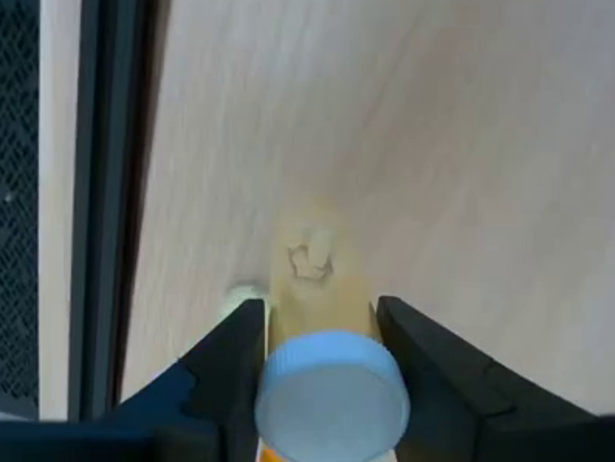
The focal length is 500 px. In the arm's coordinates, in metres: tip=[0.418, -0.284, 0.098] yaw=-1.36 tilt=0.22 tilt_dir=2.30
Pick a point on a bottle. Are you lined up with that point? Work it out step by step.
Bottle: at (330, 403)
Spot straight below the gripper: (315, 318)
Offset right in the picture ~ 0.005 m
Offset up in the picture ~ 0.008 m (measured in the arm's xy plane; from this camera angle, the point appears below the landing spot)
Picture right, in the arm's axes = (cos(yaw), sin(yaw)) = (cos(-1.36), sin(-1.36)) = (0.209, -0.978)
Picture up, in the arm's axes = (-sin(yaw), cos(yaw)) = (0.978, 0.209)
Move = offset right * picture right + offset up * picture up = 0.005 * (0.209, -0.978) + 0.008 * (0.978, 0.209) = (0.009, -0.003) m
Target = tip + move = (0.418, -0.284) + (0.009, -0.003) = (0.427, -0.287) m
Length of the move = sqrt(0.009**2 + (-0.003)**2) = 0.009 m
Lined up (within 0.02 m)? 0.009 < 0.02, so yes
